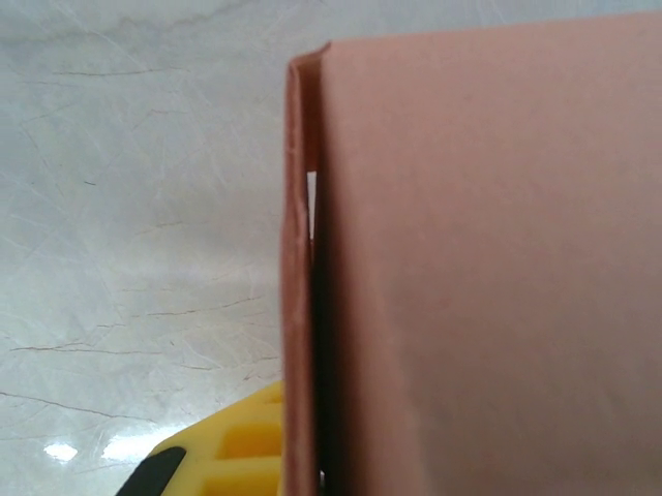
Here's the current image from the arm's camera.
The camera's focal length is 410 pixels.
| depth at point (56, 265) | 14.4 centimeters. |
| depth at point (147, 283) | 15.3 centimeters. |
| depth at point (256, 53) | 15.7 centimeters. |
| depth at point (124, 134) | 14.7 centimeters. |
